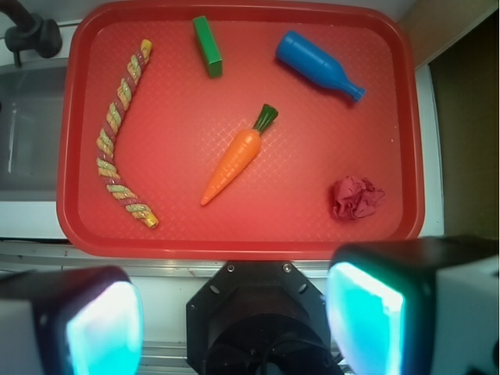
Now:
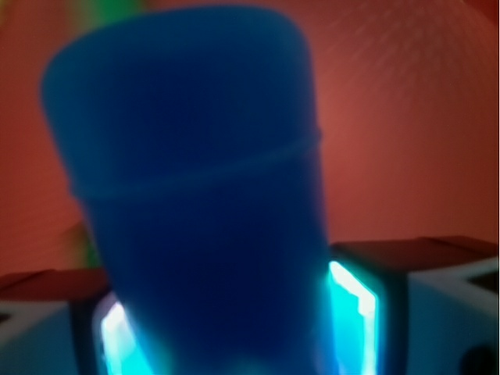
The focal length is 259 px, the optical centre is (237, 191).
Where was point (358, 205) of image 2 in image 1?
[306, 110]
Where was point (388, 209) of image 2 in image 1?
[319, 109]
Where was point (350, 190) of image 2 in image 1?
[301, 104]
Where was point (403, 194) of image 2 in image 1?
[323, 102]
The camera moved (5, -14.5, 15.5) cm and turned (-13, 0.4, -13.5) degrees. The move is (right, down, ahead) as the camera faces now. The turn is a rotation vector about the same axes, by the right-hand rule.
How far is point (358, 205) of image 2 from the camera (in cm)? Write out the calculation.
In image 1: (306, 110)
Lens distortion: small
Corrected for the turn = (306, 110) rotated by (13, -0.4, 13.5) degrees = (337, 61)
Disparity in y = 61 - 205 = -144 px
Pixels from centre = 61 - 191 = -130 px
Depth = (focal length × move down - pixels from centre × move ahead) / disparity = (259 × (-14.5) - (-130) × 15.5) / (-144) = (-3755.5 - (-2015)) / (-144) = -1740.5 / (-144) = 12.1 cm
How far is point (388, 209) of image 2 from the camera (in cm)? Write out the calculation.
In image 1: (319, 109)
Lens distortion: small
Corrected for the turn = (319, 109) rotated by (13, -0.4, 13.5) degrees = (351, 63)
Disparity in y = 63 - 209 = -146 px
Pixels from centre = 63 - 191 = -128 px
Depth = (focal length × move down - pixels from centre × move ahead) / disparity = (259 × (-14.5) - (-128) × 15.5) / (-146) = (-3755.5 - (-1984)) / (-146) = -1771.5 / (-146) = 12.1 cm
